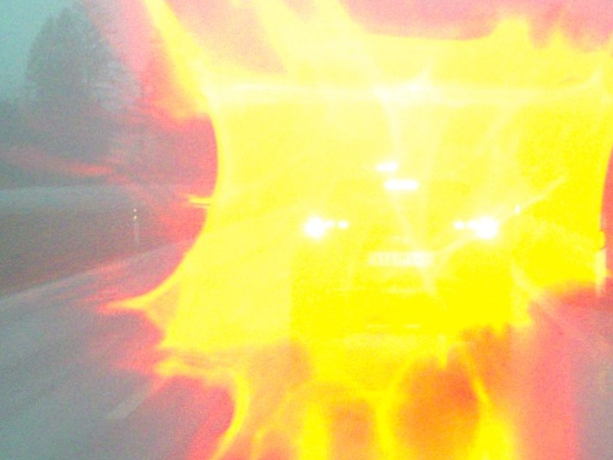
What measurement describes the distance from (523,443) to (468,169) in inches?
83.0

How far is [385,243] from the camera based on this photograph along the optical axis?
22440 millimetres

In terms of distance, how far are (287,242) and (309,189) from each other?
0.44 m

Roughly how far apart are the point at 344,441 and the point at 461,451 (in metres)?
0.90

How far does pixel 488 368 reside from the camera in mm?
22555

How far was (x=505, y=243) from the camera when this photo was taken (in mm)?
22499

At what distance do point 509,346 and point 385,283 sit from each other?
105 centimetres

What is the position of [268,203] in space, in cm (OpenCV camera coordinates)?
(-29, -20, 2248)

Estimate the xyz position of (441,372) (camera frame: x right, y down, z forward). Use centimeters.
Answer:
(102, 107, 2248)

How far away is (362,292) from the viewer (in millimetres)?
22537

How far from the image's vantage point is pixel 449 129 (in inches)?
888

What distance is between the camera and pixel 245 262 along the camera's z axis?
22562 millimetres

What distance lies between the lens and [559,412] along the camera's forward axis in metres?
22.4

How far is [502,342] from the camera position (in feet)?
73.6

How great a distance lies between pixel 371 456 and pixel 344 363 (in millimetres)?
726

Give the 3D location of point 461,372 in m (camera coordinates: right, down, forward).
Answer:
(1.17, 1.07, 22.45)

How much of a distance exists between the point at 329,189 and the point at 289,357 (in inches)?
51.0

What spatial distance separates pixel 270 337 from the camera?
2261 cm
